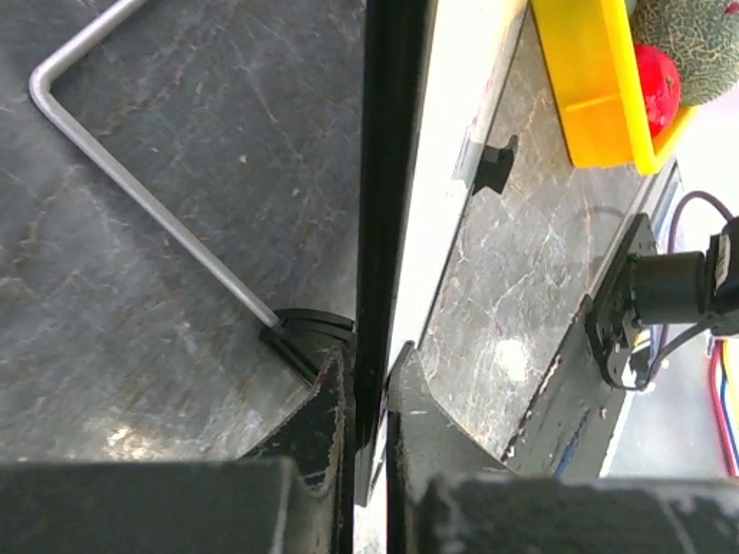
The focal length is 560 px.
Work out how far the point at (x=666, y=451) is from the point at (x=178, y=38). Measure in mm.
611 mm

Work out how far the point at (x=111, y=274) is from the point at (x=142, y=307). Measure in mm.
14 mm

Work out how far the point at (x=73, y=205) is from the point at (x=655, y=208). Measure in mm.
621 mm

